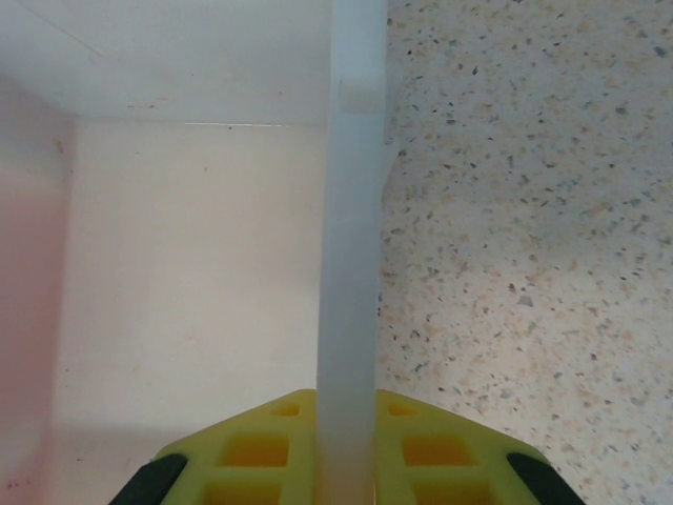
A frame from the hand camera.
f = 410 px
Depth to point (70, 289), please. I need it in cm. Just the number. 16.0
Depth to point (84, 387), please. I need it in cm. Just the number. 15.9
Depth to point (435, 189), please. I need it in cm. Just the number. 15.8
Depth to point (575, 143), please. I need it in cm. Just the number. 15.5
